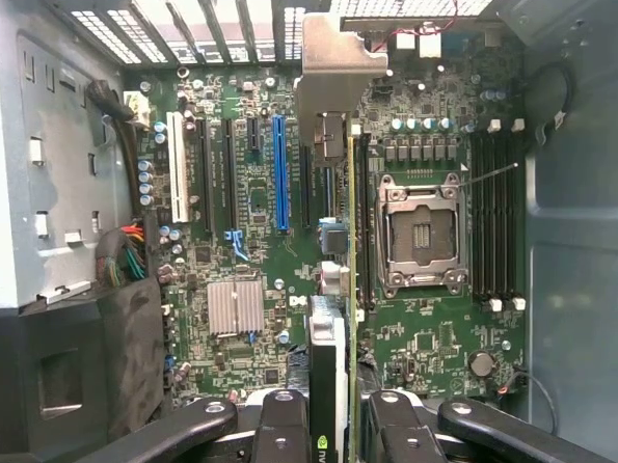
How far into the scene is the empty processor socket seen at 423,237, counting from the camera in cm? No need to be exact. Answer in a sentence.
It's 34 cm away.
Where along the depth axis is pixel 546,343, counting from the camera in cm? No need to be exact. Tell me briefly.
About 33 cm from the camera.
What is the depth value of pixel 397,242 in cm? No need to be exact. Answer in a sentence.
Its depth is about 34 cm.
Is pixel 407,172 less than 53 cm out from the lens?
Yes
